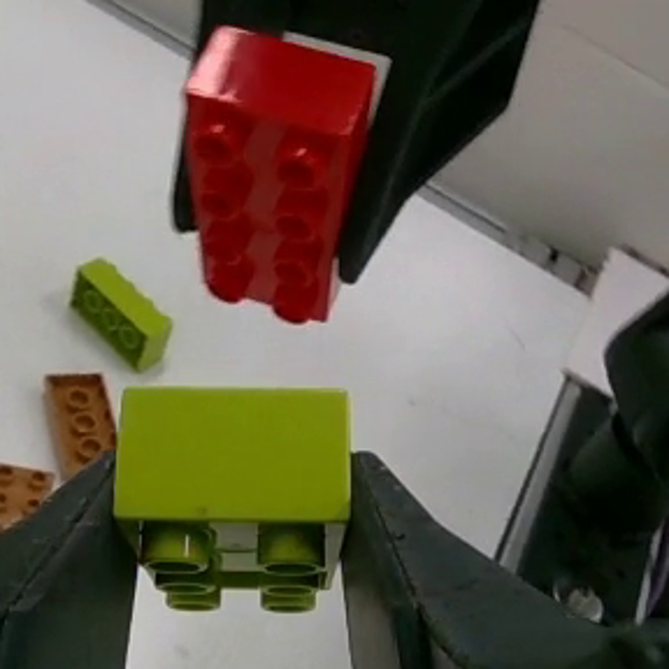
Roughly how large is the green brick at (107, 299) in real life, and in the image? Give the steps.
Physical size ~ 6.8 cm
Endpoints: (78, 270), (162, 353)
Apparent size = sqrt((162 - 78)**2 + (353 - 270)**2) = 118 px
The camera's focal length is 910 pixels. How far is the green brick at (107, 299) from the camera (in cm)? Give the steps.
Distance from the camera = focal length * physical size / apparent size = 910 * 6.8 / 118 = 52.4 cm
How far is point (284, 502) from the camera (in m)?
0.116
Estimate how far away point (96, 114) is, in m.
0.677
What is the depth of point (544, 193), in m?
0.784
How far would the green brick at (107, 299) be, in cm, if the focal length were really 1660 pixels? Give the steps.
Distance from the camera = focal length * physical size / apparent size = 1660 * 6.8 / 118 = 95.7 cm
